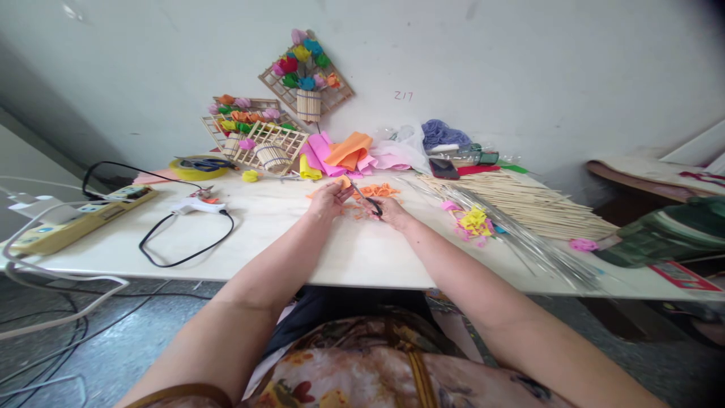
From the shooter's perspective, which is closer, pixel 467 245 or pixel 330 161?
pixel 467 245

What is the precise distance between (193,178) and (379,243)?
0.553 metres

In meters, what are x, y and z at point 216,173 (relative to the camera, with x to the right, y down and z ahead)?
(-0.416, -0.113, 0.527)

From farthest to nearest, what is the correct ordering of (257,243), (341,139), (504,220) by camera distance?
(341,139), (504,220), (257,243)

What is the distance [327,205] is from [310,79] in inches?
21.33

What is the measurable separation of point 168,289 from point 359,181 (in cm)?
128.9

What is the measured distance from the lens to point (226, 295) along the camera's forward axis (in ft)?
0.651

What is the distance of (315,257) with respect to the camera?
0.912 feet

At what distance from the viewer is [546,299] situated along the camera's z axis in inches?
42.97

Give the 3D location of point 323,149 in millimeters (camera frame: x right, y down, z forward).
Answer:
(-113, -245, 617)

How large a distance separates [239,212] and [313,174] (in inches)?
9.25

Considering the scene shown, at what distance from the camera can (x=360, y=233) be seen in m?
0.356

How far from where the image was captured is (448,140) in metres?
0.649

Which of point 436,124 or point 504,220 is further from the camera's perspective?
point 436,124

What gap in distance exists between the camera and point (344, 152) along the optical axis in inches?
21.76

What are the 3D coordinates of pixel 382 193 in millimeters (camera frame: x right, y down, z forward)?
(69, -30, 472)

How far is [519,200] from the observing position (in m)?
0.470

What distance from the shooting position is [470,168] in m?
0.608

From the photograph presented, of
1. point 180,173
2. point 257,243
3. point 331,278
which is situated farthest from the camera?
point 180,173

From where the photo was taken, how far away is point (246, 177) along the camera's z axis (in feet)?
1.590

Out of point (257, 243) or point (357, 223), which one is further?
point (357, 223)

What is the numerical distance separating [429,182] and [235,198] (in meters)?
0.539

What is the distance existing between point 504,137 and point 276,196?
0.904 meters
